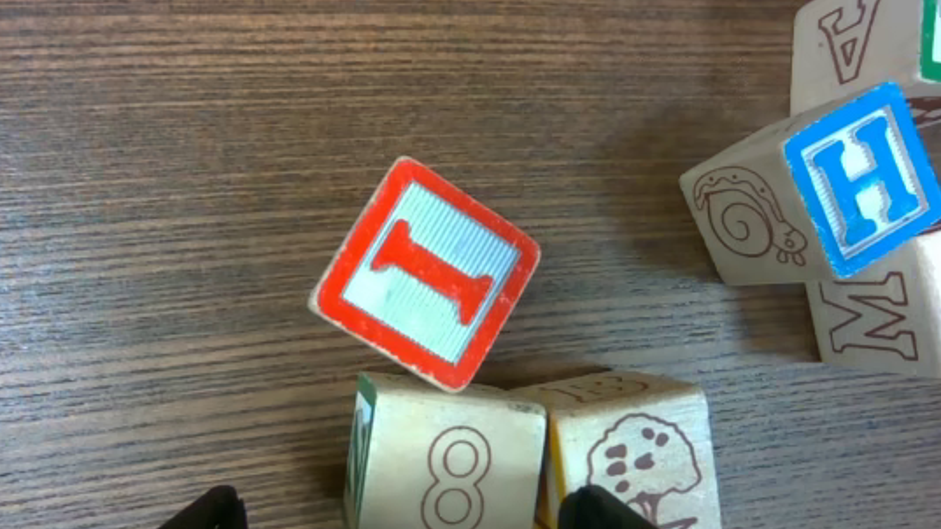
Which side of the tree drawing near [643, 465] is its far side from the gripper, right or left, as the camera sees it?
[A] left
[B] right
B
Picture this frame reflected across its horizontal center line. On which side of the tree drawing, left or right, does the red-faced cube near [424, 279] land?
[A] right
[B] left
B
